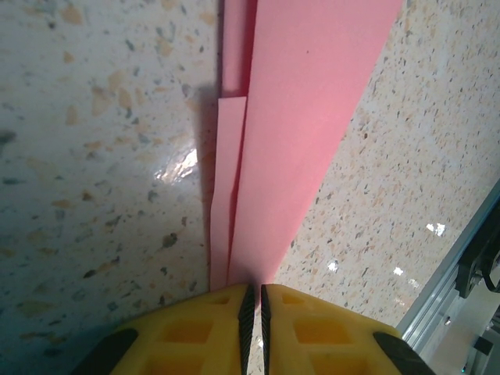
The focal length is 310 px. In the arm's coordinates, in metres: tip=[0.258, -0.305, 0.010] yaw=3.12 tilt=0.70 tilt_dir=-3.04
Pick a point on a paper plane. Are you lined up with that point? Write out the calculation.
Paper plane: at (305, 117)
Going straight down, the gripper lands at: (253, 298)
Error right in the image ≈ 0.015 m
Error up in the image ≈ 0.053 m
Image right, in the arm's axes = (cos(yaw), sin(yaw)) = (cos(3.12), sin(3.12)) = (-1.000, 0.022)
Image up, in the arm's axes = (-sin(yaw), cos(yaw)) = (-0.022, -1.000)
Move = error right · image right + error up · image up = 0.015 · (-1.000, 0.022) + 0.053 · (-0.022, -1.000) = (-0.016, -0.053) m
Target = tip + move = (0.258, -0.305) + (-0.016, -0.053) = (0.242, -0.358) m
Length of the move = √((-0.016)² + (-0.053)²) = 0.055 m
Lined up (within 0.02 m)? 0.055 ≥ 0.02, so no
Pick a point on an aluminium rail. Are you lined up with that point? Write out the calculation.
Aluminium rail: at (453, 273)
Going straight down, the gripper lands at: (253, 298)
Error right in the image ≈ 0.246 m
Error up in the image ≈ -0.119 m (measured in the arm's xy plane; from this camera angle, the point appears above the landing spot)
Image right, in the arm's axes = (cos(yaw), sin(yaw)) = (cos(3.12), sin(3.12)) = (-1.000, 0.022)
Image up, in the arm's axes = (-sin(yaw), cos(yaw)) = (-0.022, -1.000)
Move = error right · image right + error up · image up = 0.246 · (-1.000, 0.022) + (-0.119) · (-0.022, -1.000) = (-0.243, 0.124) m
Target = tip + move = (0.258, -0.305) + (-0.243, 0.124) = (0.015, -0.181) m
Length of the move = √((-0.243)² + 0.124²) = 0.273 m
Lined up (within 0.02 m)? 0.273 ≥ 0.02, so no
